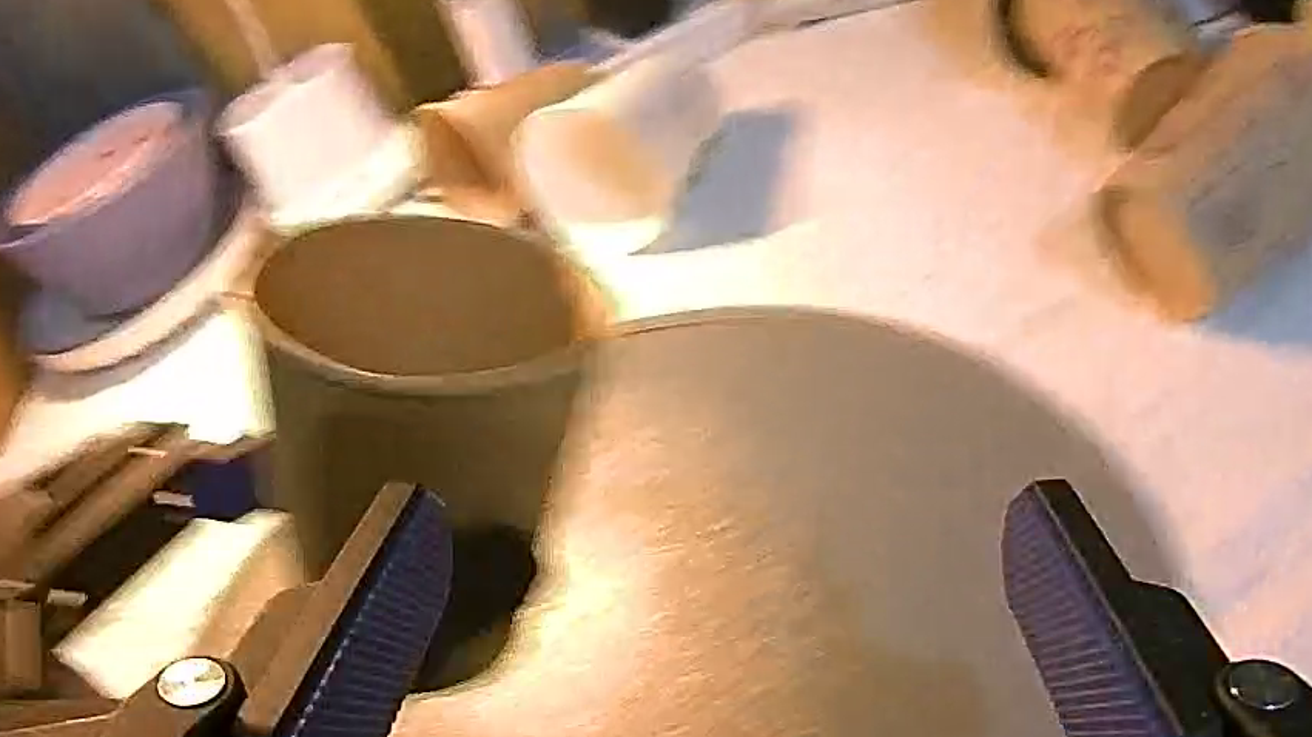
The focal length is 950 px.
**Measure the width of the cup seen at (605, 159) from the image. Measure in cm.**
Something like 9.5 centimeters.

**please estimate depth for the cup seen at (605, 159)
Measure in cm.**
Roughly 40.7 centimeters from the viewpoint.

